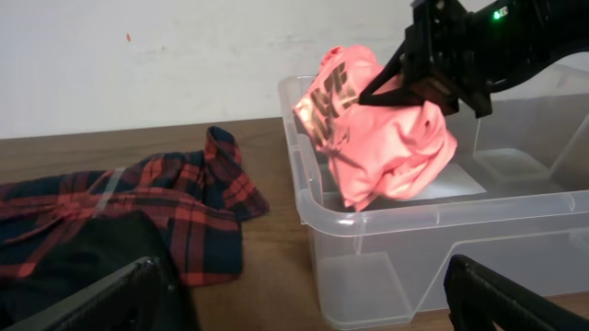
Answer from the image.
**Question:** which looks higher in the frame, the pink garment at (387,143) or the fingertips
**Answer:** In the frame, the pink garment at (387,143) appears higher than the fingertips.

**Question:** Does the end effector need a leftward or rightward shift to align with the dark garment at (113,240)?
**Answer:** For the dark garment at (113,240), it's left.

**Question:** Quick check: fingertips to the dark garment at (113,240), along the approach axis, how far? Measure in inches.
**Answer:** 5.0in or so.

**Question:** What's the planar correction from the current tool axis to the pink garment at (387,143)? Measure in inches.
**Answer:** You'd move 3.1in to the right and 0.9in down.

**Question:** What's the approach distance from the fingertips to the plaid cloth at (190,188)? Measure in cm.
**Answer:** I'd say 21.8cm.

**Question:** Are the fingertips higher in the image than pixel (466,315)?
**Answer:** Yes.

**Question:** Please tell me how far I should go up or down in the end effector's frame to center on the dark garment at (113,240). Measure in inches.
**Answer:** The gripper should go 3.7in down.

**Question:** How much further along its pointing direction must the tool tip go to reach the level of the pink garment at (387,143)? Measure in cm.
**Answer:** Roughly 16.7cm.

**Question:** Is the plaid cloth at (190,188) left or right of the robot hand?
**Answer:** Left, I think.

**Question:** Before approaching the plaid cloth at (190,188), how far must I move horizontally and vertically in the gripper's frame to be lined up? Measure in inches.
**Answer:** You'd move 4.7in to the left and 3.9in down.

